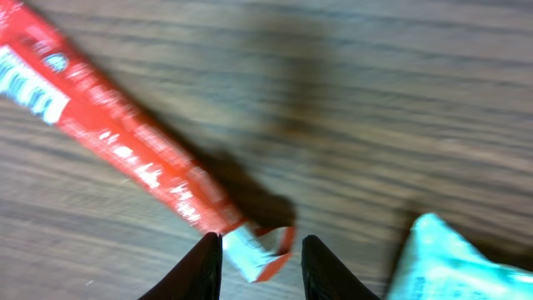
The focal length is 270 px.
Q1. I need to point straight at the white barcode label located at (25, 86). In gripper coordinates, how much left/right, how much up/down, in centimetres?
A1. 9 left, 5 up

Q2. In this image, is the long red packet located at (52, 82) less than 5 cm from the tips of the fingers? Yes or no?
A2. no

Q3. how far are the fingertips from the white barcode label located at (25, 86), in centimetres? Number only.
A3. 11

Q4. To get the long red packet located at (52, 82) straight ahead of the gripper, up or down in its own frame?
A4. up

